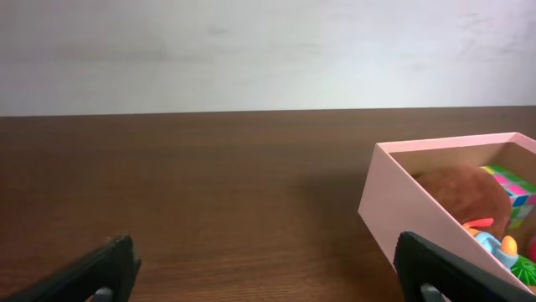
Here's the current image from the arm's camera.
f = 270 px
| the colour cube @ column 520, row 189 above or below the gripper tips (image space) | above |
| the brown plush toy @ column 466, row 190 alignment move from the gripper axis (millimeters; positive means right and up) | 204, -86 |
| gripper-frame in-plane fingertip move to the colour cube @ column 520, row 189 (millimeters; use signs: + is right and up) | 283, -99 |
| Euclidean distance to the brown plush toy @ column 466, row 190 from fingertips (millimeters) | 274 |
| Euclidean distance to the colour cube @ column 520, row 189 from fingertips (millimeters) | 351 |
